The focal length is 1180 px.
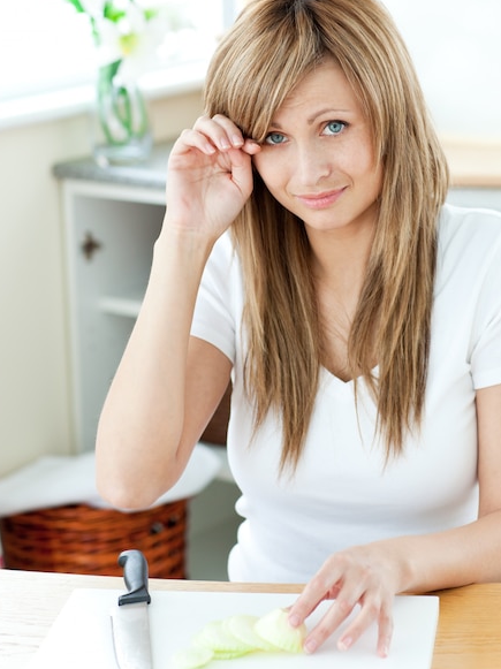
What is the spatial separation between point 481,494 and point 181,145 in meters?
0.56

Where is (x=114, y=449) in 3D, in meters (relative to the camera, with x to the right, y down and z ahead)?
(-0.16, 0.14, 1.41)

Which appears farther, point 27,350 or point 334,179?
point 27,350

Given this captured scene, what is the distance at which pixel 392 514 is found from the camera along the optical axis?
1454mm

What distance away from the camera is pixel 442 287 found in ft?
4.73

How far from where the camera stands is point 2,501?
2.29m

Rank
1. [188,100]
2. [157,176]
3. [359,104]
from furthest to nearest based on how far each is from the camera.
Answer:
[188,100]
[157,176]
[359,104]

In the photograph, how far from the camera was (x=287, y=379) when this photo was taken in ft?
4.82

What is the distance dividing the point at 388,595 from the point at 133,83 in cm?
159

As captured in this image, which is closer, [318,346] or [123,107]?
[318,346]

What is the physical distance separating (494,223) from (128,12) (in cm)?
116

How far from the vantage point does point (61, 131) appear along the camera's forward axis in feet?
8.16

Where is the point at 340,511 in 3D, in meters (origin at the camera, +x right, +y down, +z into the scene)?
(0.11, 0.22, 1.47)

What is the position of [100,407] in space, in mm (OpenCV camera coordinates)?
(-337, 163, 2659)

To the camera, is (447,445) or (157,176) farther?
(157,176)

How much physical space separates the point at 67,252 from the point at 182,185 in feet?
3.49

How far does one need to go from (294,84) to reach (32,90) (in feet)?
4.34

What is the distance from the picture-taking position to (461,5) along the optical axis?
241cm

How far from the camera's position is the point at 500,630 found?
1086 millimetres

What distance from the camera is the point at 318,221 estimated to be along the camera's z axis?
4.60ft

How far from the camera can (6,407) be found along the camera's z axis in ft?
8.01

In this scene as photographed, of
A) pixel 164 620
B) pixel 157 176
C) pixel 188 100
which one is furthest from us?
pixel 188 100

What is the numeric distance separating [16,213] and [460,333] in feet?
4.00
